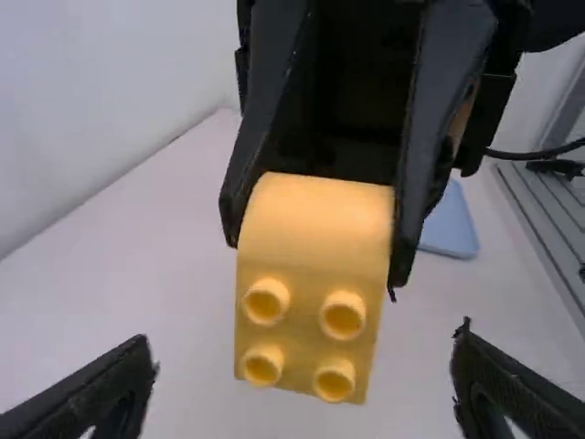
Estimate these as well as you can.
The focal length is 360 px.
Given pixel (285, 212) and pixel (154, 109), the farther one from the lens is pixel (154, 109).
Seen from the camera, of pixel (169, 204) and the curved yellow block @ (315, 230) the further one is pixel (169, 204).
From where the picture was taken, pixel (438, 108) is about 8.3 cm away.
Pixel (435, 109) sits 8.3 cm from the camera.
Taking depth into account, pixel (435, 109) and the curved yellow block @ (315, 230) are 4.0 cm apart.
